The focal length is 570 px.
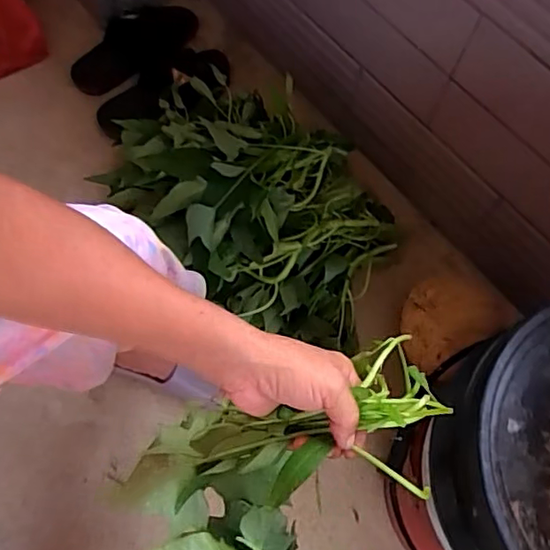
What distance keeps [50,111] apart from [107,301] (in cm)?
78.0

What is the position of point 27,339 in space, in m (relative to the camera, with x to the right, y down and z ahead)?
(-0.186, 0.048, 0.422)

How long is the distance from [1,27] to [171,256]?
78.5 centimetres

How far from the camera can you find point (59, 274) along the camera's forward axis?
0.36 metres

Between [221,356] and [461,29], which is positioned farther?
[461,29]

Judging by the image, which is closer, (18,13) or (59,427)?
(59,427)

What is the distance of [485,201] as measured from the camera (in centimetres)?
85.5

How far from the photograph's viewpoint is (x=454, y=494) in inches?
20.77

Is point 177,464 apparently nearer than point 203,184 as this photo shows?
Yes

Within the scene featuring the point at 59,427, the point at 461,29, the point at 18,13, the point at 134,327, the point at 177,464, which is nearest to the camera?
the point at 134,327

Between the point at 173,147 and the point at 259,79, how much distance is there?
33.4 centimetres

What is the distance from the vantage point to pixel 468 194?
87.5 centimetres

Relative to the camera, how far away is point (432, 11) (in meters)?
0.75

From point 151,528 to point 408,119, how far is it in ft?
2.31

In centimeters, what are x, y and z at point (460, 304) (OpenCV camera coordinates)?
(25.0, 4.0, 78.2)

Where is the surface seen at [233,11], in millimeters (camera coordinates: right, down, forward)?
(-84, -527, 1147)

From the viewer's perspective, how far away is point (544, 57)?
646mm

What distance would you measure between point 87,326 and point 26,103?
2.623 feet

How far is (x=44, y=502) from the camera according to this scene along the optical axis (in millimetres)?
767

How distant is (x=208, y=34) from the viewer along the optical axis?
3.717 ft

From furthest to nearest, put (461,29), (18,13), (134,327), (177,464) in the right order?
1. (18,13)
2. (461,29)
3. (177,464)
4. (134,327)

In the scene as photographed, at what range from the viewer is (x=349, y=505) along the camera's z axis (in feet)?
2.62

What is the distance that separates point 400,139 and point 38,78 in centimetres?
65.8
